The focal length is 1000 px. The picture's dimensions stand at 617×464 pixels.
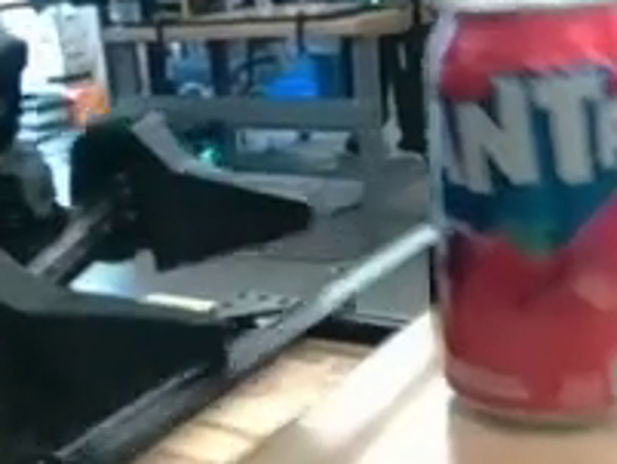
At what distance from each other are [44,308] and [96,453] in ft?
0.158

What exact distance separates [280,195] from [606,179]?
0.133 metres

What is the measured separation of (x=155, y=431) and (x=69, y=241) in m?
0.109

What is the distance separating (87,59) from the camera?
15.983 feet

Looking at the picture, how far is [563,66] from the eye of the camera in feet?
0.867

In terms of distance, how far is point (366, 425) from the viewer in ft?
1.034

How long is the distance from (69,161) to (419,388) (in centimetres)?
16.3

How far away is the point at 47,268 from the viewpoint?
0.346 m

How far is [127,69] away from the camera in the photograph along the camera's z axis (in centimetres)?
483.0

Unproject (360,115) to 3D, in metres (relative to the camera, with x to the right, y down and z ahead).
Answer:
(0.202, -0.457, 4.006)

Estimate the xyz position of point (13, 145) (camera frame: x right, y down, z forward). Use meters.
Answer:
(-0.105, -0.030, 0.355)

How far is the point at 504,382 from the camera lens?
11.58 inches

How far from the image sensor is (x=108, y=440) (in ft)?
0.880

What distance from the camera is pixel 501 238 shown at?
281 mm

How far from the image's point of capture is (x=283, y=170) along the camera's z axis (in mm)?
4355

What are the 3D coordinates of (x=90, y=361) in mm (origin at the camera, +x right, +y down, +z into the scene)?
(-63, 38, 288)
